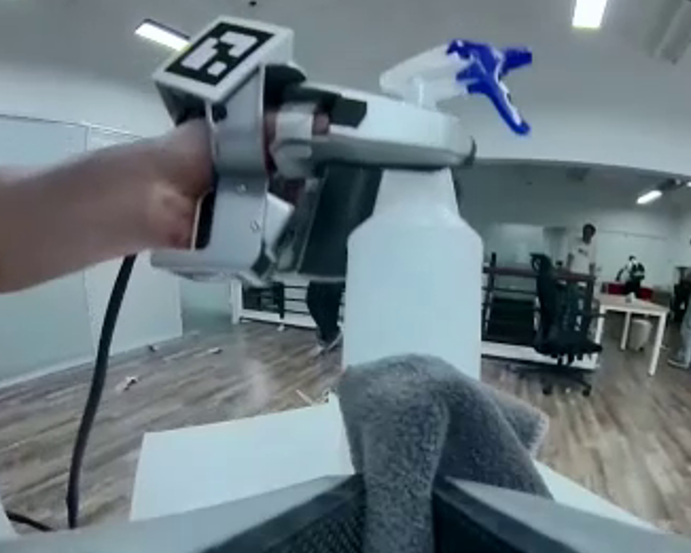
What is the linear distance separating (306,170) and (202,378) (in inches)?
112.18

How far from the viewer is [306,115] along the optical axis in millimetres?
165

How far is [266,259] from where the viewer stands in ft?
0.565

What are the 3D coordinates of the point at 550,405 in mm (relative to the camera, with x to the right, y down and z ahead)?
(1533, 965, 1986)

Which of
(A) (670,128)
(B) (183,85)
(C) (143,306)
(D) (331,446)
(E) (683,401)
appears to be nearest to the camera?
(B) (183,85)

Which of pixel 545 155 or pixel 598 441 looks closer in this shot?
pixel 598 441

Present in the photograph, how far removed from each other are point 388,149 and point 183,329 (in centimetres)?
464.1

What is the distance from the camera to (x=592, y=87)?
2.404 meters

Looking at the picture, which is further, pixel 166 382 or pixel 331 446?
pixel 166 382

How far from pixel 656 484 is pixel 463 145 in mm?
2086

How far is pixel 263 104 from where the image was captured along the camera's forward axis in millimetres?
163

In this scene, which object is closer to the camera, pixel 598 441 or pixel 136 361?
pixel 598 441

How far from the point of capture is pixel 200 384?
8.123 ft

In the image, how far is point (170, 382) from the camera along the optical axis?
249.5 centimetres

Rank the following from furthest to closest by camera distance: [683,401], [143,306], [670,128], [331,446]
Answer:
[143,306]
[670,128]
[683,401]
[331,446]

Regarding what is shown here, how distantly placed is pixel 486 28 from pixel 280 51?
3.806 metres

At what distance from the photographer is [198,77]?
161 millimetres

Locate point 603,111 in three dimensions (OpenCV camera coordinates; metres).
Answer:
(2.418, -1.723, 2.393)

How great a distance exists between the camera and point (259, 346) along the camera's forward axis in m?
3.571

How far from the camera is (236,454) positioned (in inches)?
19.22

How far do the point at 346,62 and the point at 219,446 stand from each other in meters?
3.997

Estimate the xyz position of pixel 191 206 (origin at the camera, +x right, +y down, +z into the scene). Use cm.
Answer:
(-8.6, -4.0, 17.6)

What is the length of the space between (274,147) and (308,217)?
46 millimetres
